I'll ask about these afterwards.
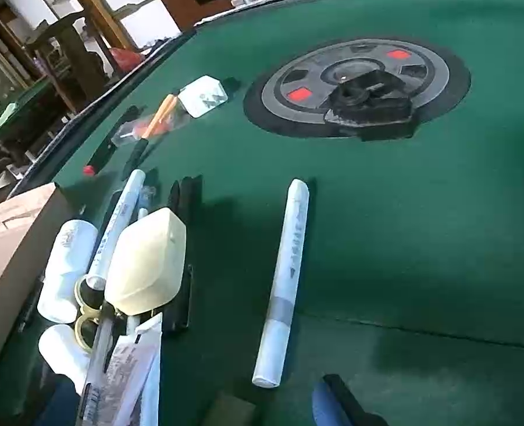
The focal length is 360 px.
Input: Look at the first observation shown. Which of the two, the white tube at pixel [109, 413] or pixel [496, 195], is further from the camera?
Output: Pixel [496, 195]
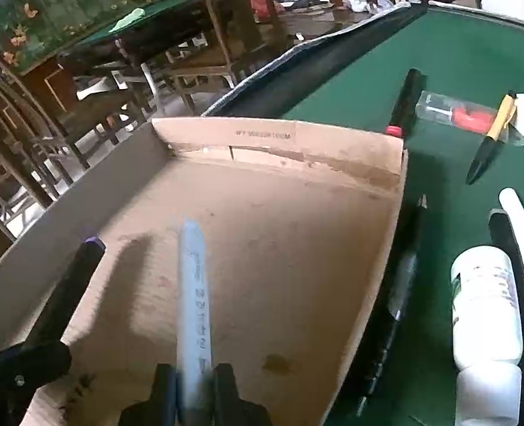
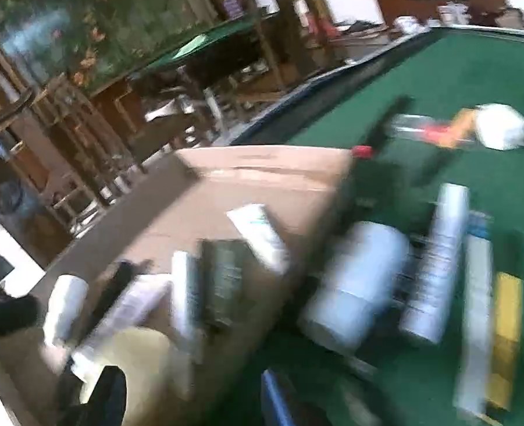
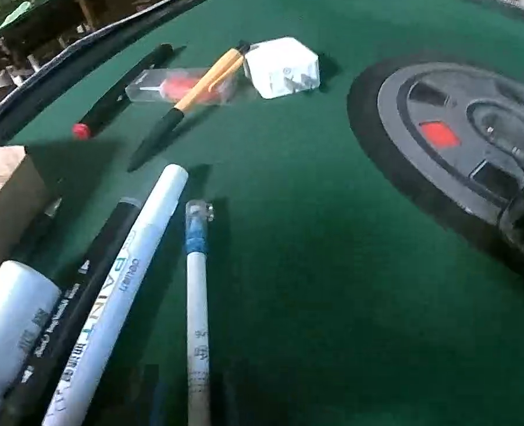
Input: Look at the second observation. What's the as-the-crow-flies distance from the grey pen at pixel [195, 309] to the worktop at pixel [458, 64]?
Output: 0.442 m
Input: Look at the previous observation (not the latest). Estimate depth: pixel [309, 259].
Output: 0.250 m
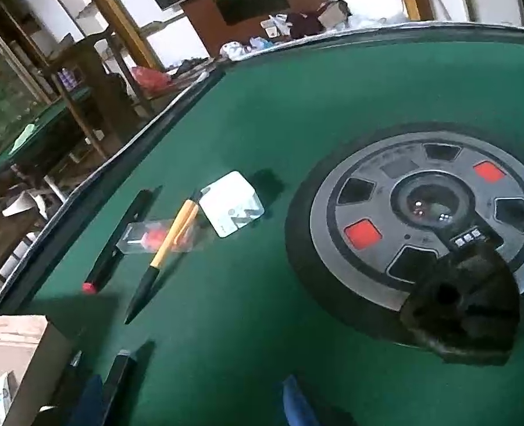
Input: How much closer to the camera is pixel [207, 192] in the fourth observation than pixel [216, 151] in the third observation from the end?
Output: 0.179 m
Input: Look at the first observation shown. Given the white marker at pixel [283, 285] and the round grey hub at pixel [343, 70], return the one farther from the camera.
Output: The round grey hub
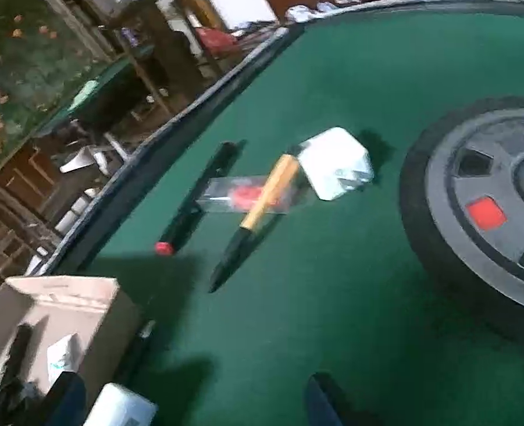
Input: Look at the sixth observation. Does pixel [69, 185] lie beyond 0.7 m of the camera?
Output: Yes
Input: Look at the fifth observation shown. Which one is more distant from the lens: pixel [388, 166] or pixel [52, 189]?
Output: Pixel [52, 189]
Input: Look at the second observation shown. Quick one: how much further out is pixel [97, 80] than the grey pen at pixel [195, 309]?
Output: 1.949 m
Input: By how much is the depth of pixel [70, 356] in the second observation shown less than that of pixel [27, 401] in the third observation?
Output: 0.058 m
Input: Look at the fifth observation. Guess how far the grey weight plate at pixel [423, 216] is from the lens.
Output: 0.239 m
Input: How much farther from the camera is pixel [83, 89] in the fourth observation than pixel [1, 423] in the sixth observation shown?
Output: 0.160 m
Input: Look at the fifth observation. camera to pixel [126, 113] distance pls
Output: 1.475 m
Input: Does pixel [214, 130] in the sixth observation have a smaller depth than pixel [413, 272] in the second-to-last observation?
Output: No
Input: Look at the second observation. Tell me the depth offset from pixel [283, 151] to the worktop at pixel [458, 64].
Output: 0.127 m
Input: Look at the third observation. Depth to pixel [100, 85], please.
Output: 2.759 m
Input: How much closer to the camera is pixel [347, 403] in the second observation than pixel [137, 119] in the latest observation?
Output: 1.600 m
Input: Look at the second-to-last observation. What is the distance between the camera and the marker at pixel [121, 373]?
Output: 0.210 m
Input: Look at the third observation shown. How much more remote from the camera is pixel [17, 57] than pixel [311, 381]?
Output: 2.090 m
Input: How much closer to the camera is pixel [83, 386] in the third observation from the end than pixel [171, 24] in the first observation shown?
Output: 2.574 m
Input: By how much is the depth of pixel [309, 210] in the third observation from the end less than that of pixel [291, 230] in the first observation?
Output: 0.026 m
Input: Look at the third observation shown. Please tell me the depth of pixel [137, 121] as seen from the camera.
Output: 2.903 m
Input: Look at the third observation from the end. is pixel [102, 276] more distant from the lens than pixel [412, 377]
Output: Yes
